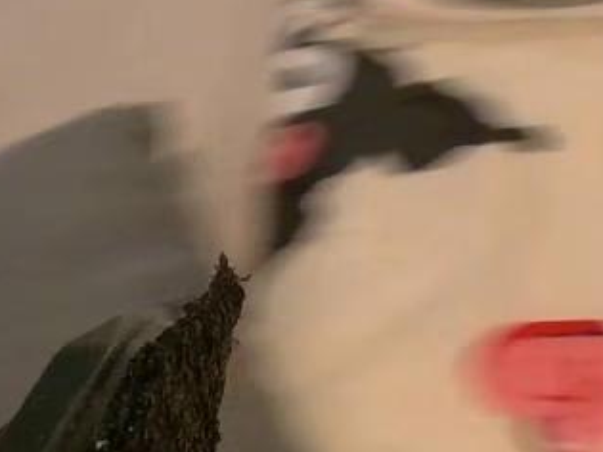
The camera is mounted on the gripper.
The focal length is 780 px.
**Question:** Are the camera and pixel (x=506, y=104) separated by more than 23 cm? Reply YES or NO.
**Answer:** YES.

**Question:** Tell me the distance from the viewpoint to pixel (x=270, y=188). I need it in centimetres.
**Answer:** Around 41.5 cm.

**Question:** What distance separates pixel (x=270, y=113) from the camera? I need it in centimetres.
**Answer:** Around 44.9 cm.

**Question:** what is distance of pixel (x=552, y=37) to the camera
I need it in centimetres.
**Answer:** Around 42.8 cm.

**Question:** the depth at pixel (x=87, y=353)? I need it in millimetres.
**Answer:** Around 83 mm.

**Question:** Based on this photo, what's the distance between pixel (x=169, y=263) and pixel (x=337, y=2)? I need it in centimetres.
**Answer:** Around 24.4 cm.

